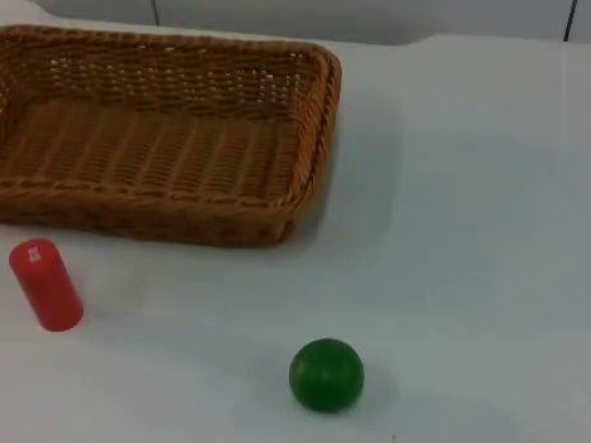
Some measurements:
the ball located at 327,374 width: 43 millimeters
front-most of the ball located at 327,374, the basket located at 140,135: The ball
